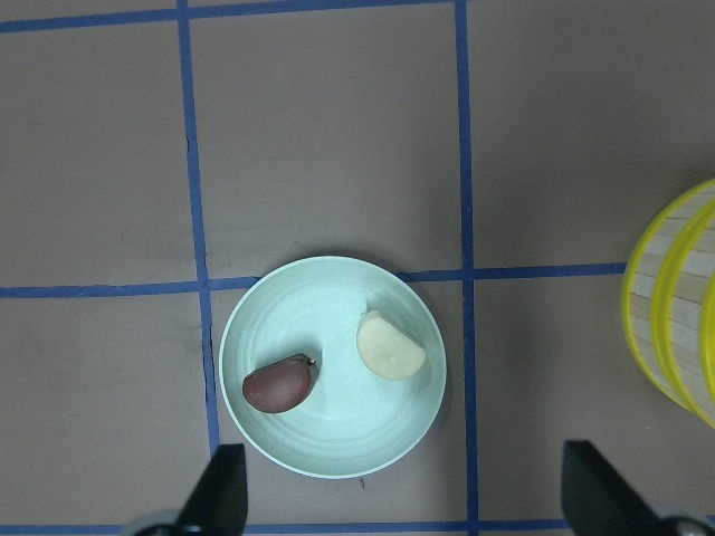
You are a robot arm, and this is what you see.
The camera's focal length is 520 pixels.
The surface at (352, 192) appears at a camera distance of 471 mm.
Relative to the camera, the surface at (657, 175) sits at a depth of 456 mm.
Seen from the camera, the surface at (88, 113) lies at a depth of 475 mm.
Between the surface at (559, 515) and the surface at (88, 113), the distance is 578 mm.
Of the surface at (677, 242) and the surface at (592, 439), the camera is farther from the surface at (592, 439).
The straight-line distance between the surface at (612, 448) and the surface at (677, 242) is 204 mm.
The surface at (612, 448) sits 482 mm from the camera.
Seen from the camera, the surface at (559, 515) lies at a depth of 491 mm.
